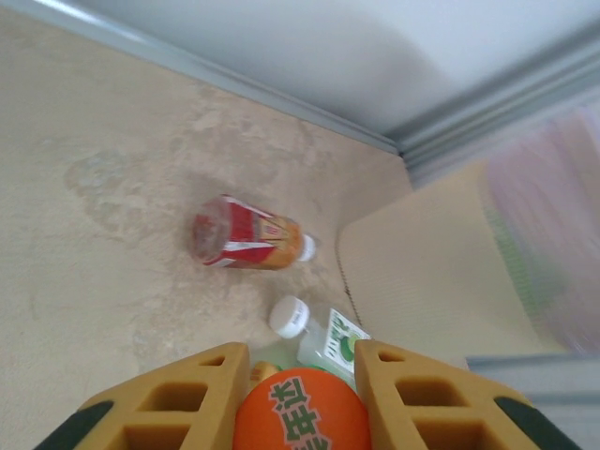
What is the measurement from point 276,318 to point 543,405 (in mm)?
614

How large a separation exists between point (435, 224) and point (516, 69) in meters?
0.52

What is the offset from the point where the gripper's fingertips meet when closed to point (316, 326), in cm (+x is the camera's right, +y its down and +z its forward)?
(2.0, 7.2, 28.1)

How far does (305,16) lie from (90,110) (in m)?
0.32

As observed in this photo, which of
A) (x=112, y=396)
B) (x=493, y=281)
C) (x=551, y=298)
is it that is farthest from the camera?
(x=493, y=281)

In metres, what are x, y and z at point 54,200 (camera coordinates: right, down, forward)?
(-0.180, -0.017, 0.270)

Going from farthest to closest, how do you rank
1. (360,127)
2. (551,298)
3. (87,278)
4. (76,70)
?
(360,127), (551,298), (76,70), (87,278)

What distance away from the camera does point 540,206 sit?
1.098 ft

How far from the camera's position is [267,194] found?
44.5cm

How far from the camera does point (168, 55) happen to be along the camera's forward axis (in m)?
0.40

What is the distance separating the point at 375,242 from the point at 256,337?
194mm

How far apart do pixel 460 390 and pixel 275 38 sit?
54.9cm

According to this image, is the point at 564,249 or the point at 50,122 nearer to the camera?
the point at 50,122

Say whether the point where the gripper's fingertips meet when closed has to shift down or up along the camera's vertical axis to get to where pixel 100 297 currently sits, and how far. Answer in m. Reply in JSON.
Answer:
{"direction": "down", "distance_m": 0.022}

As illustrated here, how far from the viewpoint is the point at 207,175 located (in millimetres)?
386

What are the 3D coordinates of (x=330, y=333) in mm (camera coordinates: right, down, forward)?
(35, 114, 376)

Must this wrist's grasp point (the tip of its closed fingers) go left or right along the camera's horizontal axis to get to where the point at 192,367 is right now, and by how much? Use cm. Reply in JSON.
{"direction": "left", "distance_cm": 2.3}

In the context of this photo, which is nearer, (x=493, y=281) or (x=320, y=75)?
(x=493, y=281)

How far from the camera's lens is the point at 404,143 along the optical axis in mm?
863

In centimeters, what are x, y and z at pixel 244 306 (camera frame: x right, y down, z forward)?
(-5.2, 8.3, 36.3)

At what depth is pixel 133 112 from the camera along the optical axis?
0.35 metres

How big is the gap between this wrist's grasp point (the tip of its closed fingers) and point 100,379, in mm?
223

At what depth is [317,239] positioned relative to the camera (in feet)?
1.59

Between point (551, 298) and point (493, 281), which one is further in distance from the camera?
point (493, 281)

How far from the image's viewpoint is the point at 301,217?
477mm

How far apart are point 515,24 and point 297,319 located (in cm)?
60.6

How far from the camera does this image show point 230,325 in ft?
1.13
